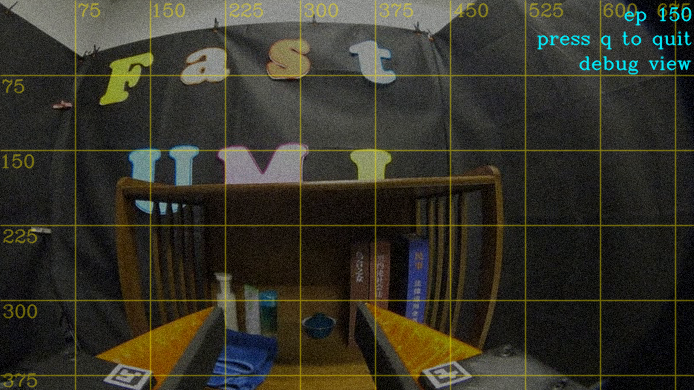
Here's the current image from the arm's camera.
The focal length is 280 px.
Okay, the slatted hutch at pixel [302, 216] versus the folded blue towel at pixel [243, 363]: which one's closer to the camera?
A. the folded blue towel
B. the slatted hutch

A

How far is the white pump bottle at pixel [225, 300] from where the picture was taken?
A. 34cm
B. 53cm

B

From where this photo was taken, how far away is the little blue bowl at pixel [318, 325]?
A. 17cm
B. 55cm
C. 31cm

B

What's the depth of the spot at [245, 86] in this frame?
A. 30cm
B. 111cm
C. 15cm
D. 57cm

B

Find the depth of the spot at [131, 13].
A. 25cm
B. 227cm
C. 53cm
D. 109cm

D

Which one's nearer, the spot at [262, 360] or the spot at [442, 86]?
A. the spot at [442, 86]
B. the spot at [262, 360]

B

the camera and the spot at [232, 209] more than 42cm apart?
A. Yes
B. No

A

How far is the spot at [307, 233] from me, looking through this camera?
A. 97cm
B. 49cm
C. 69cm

C

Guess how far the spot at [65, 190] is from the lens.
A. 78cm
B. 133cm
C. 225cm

A

